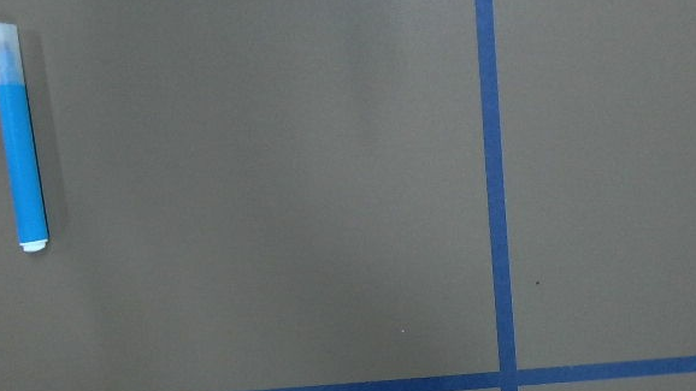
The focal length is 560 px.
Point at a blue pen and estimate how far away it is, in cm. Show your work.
Location: (4, 34)
Opposite edges: (1, 23), (35, 250)
Size in the image = √((35 − 1)² + (250 − 23)²) = 230 px
Actual size ≈ 13.3 cm
Distance from the camera = focal length × actual size / size in the image = 560 × 13.3 / 230 = 32.4 cm
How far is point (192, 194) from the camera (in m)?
0.334
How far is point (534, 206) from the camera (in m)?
0.328
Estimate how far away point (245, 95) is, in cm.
32.8
